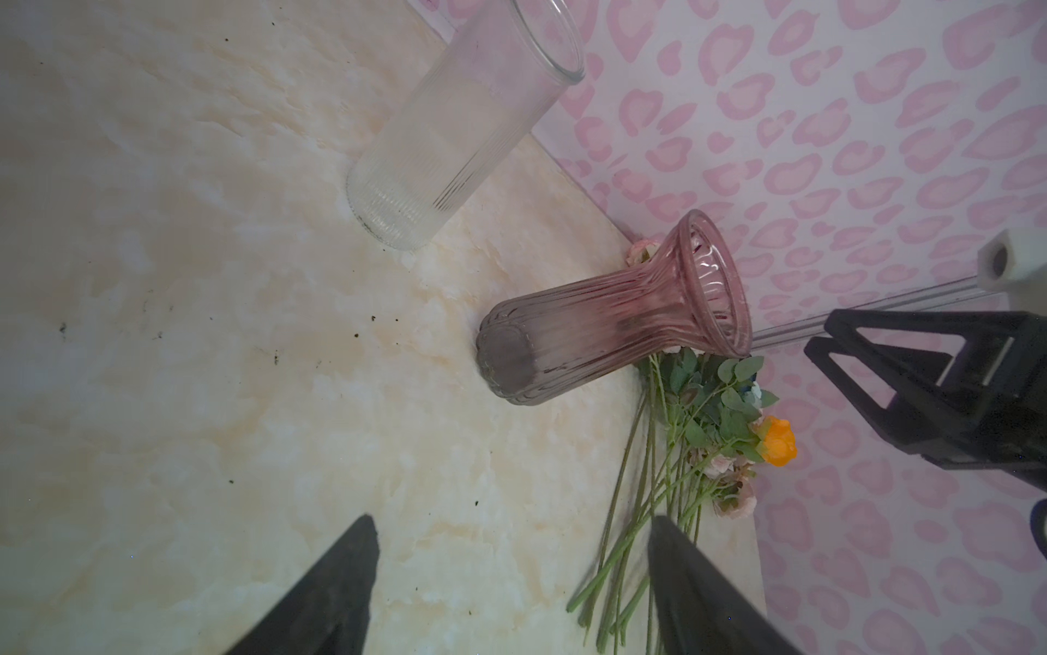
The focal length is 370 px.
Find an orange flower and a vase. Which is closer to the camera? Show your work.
Orange flower: pixel (776, 448), depth ~ 58.1 cm
Vase: pixel (554, 337), depth ~ 30.6 cm
Compare the depths: 30.6 < 58.1
Closer to the camera: vase
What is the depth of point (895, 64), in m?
0.442
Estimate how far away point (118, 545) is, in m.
0.180
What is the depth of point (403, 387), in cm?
30.3
